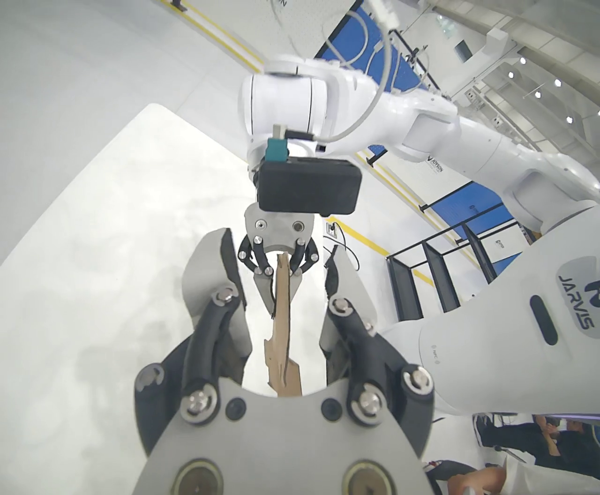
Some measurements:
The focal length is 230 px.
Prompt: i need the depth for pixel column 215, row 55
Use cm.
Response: Looks like 202.4 cm.

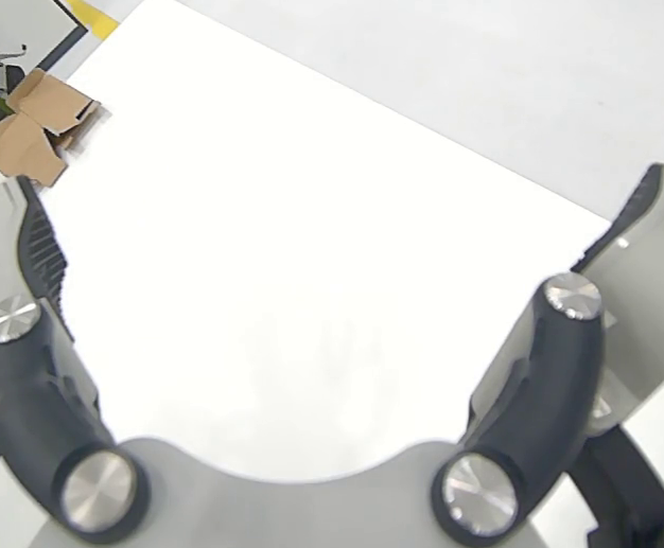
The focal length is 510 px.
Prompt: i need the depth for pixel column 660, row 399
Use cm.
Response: Looks like 34.4 cm.

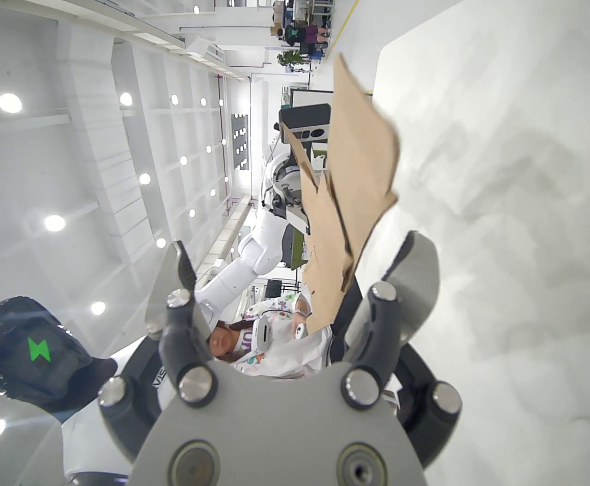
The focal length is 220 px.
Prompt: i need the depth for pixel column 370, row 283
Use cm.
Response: Looks like 54.9 cm.

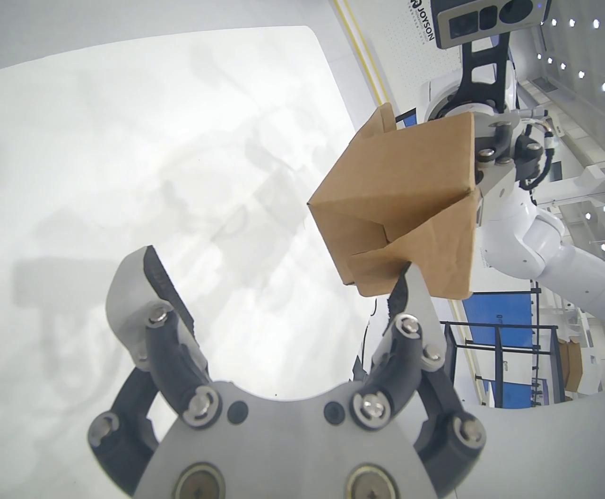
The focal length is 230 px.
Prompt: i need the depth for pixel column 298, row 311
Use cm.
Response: Looks like 35.6 cm.

